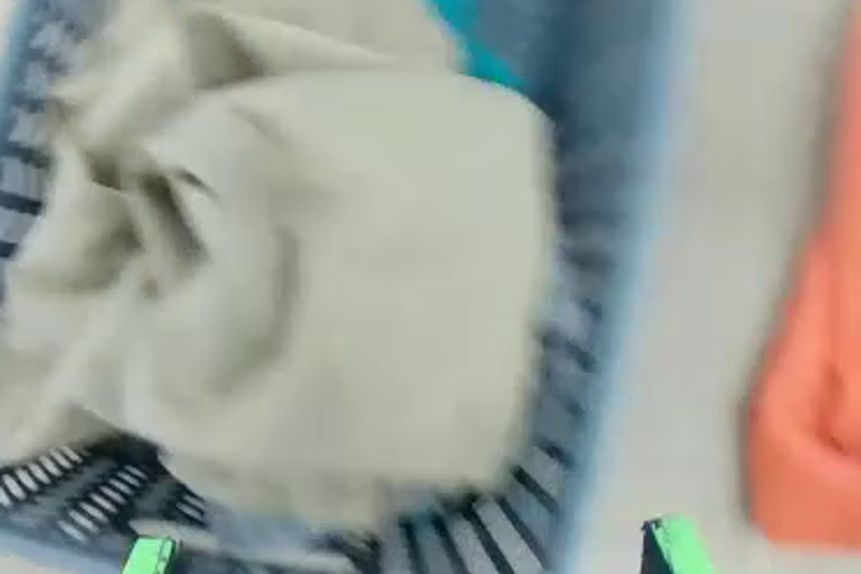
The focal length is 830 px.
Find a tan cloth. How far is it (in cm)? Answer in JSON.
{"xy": [278, 276], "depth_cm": 22.8}
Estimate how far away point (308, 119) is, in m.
0.242
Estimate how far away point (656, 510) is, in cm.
39.2
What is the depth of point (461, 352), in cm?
24.5
